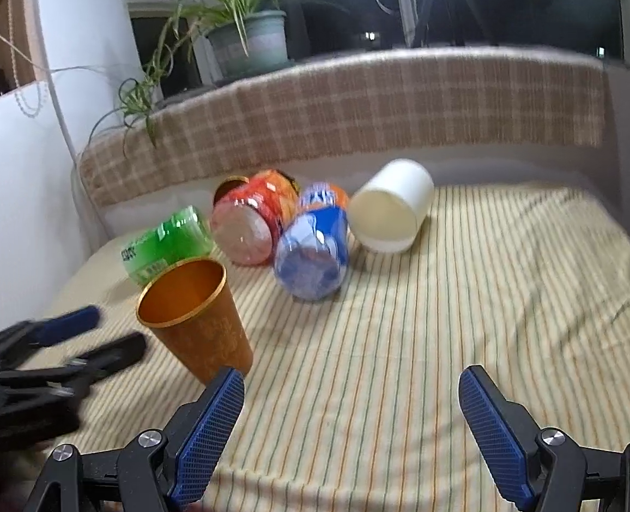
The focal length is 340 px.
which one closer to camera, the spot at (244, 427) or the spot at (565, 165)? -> The spot at (244, 427).
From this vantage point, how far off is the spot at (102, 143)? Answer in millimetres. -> 529 millimeters.
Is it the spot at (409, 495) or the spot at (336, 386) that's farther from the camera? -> The spot at (336, 386).
